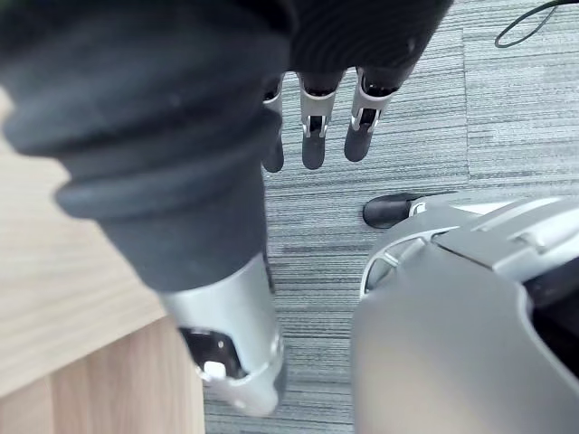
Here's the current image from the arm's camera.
Is the spot at pixel <366, 129> further back in the scene than the spot at pixel <407, 322>? True or false?
Answer:
true
What is the direct line distance between the spot at pixel <366, 129> and the spot at pixel <429, 129> (cm)?
Answer:
49
Report the depth value at the spot at pixel <449, 158>. [cm]
Answer:
55
If I drew a straight line from the spot at pixel <407, 322> to the spot at pixel <380, 158>, how long would it be (cm)?
Answer:
51
Tell me the distance from the viewpoint to the spot at pixel <316, 142>. [cm]
Answer:
18
